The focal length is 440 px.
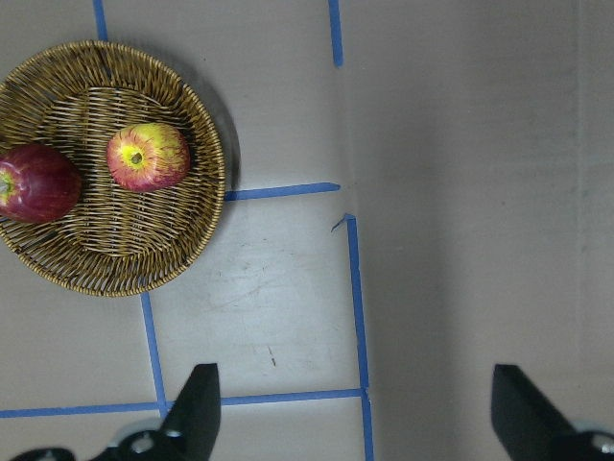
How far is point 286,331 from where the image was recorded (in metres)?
0.493

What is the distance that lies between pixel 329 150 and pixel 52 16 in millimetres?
311

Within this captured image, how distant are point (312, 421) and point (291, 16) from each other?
17.13 inches

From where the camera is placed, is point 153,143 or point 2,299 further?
point 2,299

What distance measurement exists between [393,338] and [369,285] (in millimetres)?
66

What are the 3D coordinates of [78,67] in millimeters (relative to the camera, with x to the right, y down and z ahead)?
(-225, -160, 432)

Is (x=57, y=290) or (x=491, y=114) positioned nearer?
(x=491, y=114)

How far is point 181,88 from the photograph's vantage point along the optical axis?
0.420 m

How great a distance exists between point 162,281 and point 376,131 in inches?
10.41

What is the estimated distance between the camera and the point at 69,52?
41.7cm

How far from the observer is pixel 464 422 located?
50.3 centimetres

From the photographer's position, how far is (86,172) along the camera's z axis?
466 millimetres

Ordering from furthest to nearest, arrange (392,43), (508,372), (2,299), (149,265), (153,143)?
(2,299) > (149,265) > (392,43) > (153,143) > (508,372)

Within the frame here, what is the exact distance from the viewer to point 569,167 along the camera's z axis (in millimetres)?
451

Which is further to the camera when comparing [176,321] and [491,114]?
[176,321]

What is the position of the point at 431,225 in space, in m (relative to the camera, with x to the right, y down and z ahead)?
(0.127, -0.007, 0.467)

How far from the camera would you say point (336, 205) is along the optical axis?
1.534 ft

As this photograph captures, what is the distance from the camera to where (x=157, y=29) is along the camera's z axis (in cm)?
44.6

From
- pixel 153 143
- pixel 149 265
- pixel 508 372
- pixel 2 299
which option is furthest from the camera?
pixel 2 299

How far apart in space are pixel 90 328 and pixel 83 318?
0.046ft

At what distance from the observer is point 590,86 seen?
0.437m

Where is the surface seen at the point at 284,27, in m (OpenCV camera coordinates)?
(-0.025, -0.203, 0.441)
